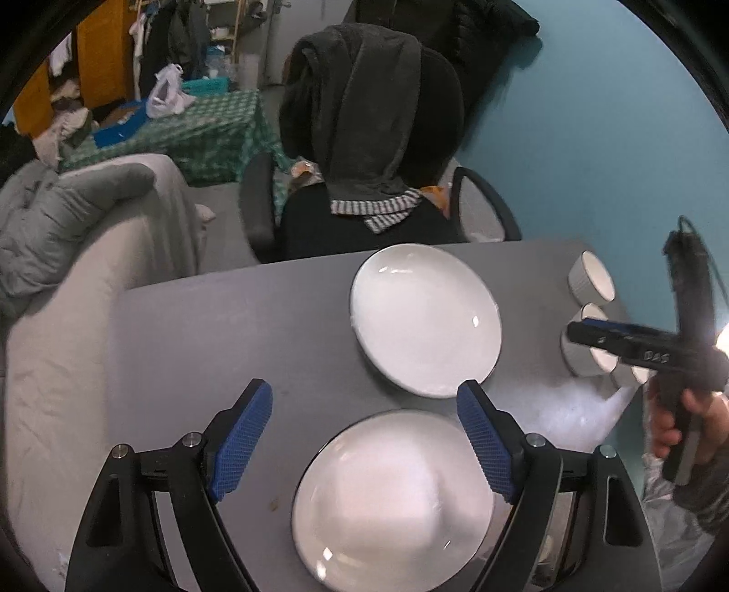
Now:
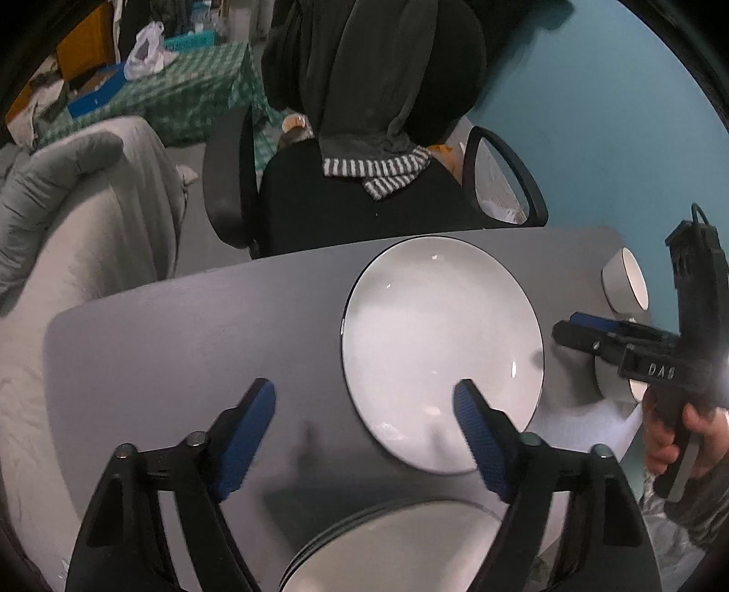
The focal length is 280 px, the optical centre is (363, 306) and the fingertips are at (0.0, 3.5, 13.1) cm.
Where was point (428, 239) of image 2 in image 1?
[409, 246]
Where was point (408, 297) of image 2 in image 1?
[395, 294]
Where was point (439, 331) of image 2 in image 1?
[420, 321]
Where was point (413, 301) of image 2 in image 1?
[398, 297]
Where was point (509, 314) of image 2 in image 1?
[474, 302]
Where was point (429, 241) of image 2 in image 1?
[409, 247]
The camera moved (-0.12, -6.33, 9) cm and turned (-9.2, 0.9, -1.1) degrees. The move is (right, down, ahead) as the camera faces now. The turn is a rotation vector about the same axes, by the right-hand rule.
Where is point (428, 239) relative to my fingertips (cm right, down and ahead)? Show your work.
Match in image 1: (409, 246)
Lens distortion: small
With the camera's turn undone = (409, 246) rotated by (9.2, -0.9, 1.1) degrees = (408, 198)
Shift in y = 198 - 239 = -41 px
Pixels from centre = 198 - 306 = -108 px
Depth = (focal length · move down - pixels from centre · move ahead) / shift = (280 · (-6.33) - (-108) · 9) / (-41) = (-1772.4 - (-972)) / (-41) = -800.4 / (-41) = 19.5 cm
Right of the camera ≈ 4.7 cm
Down from the camera ≈ -4.9 cm
From the fingertips = (right, down, depth) - fingertips = (4.7, -4.9, 19.5) - (0.0, 3.5, 13.1) = (4.7, -8.4, 6.4) cm
Would the fingertips close on that exact spot? no
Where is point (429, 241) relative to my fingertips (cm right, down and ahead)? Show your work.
Match in image 1: (409, 247)
Lens distortion: small
With the camera's turn undone = (409, 247) rotated by (9.2, -0.9, 1.1) degrees = (408, 199)
Shift in y = 199 - 241 = -42 px
Pixels from centre = 199 - 306 = -107 px
Depth = (focal length · move down - pixels from centre · move ahead) / shift = (280 · (-6.33) - (-107) · 9) / (-42) = (-1772.4 - (-963)) / (-42) = -809.4 / (-42) = 19.3 cm
Right of the camera ≈ 4.7 cm
Down from the camera ≈ -4.7 cm
From the fingertips = (right, down, depth) - fingertips = (4.7, -4.7, 19.3) - (0.0, 3.5, 13.1) = (4.7, -8.2, 6.2) cm
Would the fingertips close on that exact spot? no
